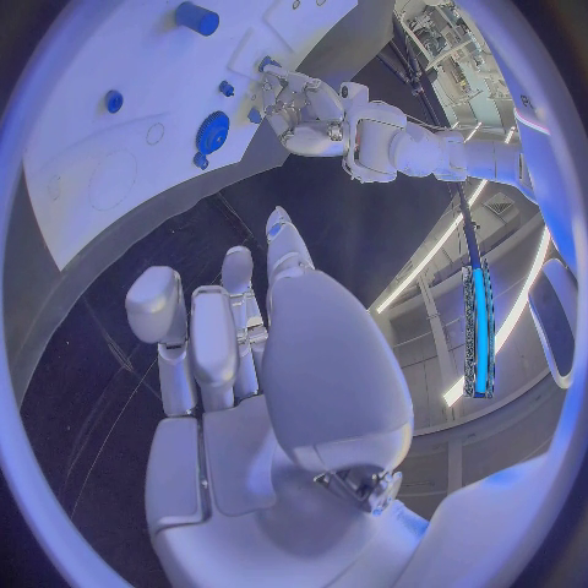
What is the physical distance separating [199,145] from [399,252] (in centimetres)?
135.7

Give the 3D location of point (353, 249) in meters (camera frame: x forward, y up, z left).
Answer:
(1.103, 0.253, -0.463)

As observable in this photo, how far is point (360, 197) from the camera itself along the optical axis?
38.12 inches

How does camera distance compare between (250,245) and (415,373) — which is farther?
(415,373)

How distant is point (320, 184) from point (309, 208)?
5.74 inches

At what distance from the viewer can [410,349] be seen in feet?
7.514

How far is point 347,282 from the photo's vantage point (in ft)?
3.871

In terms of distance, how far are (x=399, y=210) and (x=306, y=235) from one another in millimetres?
715

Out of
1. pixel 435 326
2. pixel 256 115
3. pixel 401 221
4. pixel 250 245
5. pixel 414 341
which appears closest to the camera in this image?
pixel 256 115

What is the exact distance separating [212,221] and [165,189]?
1.869ft

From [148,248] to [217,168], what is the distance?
0.468 meters

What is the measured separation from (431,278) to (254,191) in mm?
3462

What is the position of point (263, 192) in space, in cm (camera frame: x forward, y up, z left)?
(92.3, 49.0, 14.7)

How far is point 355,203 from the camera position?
98.5 centimetres

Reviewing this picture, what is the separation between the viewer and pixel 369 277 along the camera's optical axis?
46.13 inches

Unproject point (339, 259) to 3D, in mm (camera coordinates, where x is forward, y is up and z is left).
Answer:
(1127, 197, -367)

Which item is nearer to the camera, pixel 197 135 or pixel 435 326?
pixel 197 135

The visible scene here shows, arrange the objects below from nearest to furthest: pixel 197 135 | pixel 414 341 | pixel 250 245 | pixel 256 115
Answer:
pixel 197 135 < pixel 256 115 < pixel 250 245 < pixel 414 341

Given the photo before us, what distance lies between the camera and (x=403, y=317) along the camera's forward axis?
2.668m

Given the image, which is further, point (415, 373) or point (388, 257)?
point (415, 373)

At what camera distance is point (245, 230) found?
2.718 feet

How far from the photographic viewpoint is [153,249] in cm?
52.9

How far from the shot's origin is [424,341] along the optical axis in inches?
85.25
